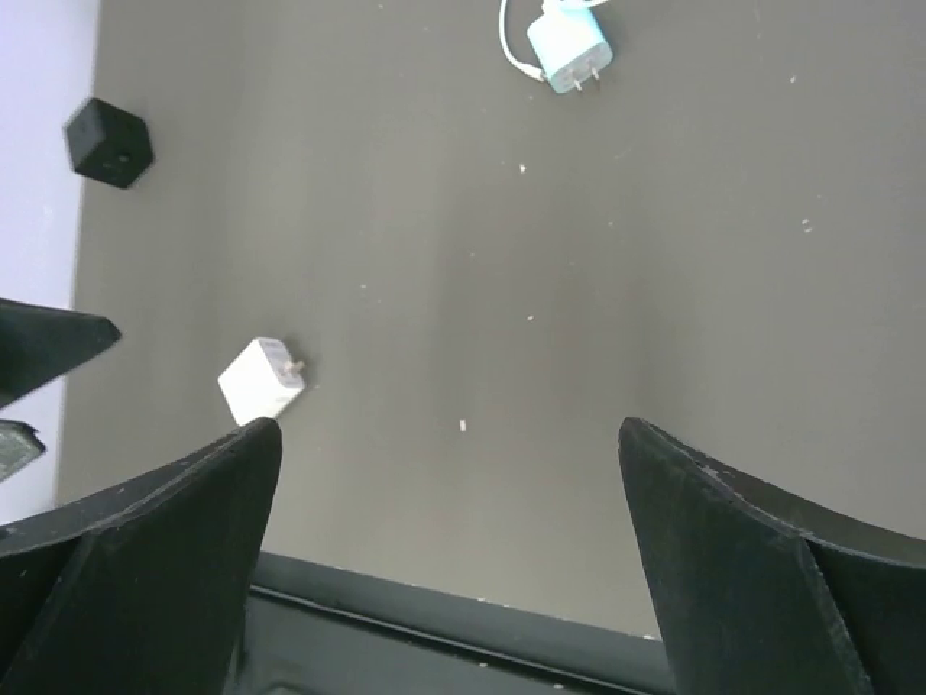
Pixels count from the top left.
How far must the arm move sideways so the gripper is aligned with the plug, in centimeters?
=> 7.6 centimeters right
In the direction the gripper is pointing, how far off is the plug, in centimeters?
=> 29.9 centimeters
